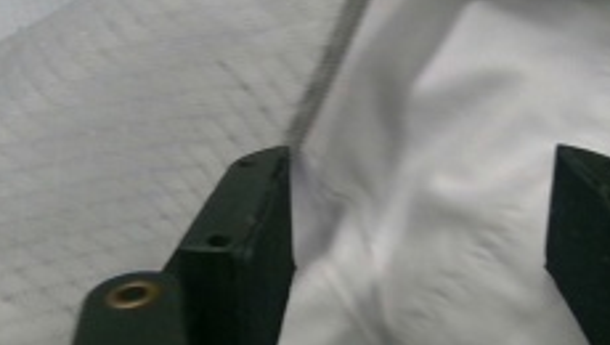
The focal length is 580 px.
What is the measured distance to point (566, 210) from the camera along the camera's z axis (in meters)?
0.096

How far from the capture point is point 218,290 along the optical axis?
0.066 m

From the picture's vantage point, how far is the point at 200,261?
0.066 m

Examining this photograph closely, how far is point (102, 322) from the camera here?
0.193 ft
